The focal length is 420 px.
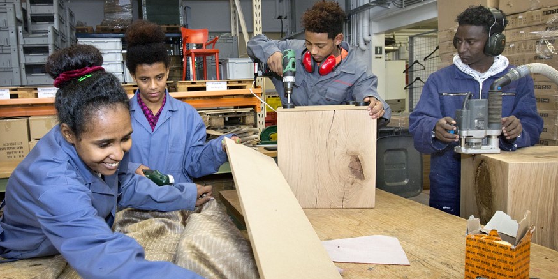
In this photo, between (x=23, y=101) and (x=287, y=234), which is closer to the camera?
(x=287, y=234)

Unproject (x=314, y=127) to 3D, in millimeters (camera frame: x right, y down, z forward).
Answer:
(141, -48, 1667)

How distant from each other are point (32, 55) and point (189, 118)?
3.99 meters

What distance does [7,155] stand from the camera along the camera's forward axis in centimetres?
312

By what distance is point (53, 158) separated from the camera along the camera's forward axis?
3.55 ft

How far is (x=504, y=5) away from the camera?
320cm

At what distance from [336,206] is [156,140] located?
96 centimetres

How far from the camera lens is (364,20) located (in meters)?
7.22

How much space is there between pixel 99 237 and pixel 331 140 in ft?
3.21

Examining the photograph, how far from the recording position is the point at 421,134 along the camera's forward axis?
1.85 metres

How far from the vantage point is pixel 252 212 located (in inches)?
38.2

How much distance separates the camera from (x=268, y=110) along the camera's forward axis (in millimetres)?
6004

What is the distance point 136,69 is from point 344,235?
137cm

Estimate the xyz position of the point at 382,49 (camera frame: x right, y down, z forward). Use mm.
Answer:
(1802, -1568, 7362)

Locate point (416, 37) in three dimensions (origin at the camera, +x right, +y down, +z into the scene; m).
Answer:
(2.53, -1.87, 7.75)

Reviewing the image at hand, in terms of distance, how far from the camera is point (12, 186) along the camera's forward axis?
1.17 meters

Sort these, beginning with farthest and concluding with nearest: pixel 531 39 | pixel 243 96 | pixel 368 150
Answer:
pixel 243 96
pixel 531 39
pixel 368 150

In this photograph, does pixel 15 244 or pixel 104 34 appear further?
pixel 104 34

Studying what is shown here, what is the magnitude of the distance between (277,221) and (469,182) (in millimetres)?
921

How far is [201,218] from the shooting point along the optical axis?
52.7 inches

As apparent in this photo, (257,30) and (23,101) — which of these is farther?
(257,30)

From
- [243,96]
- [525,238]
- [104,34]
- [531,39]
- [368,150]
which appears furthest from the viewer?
[104,34]

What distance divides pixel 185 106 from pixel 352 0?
5937 millimetres
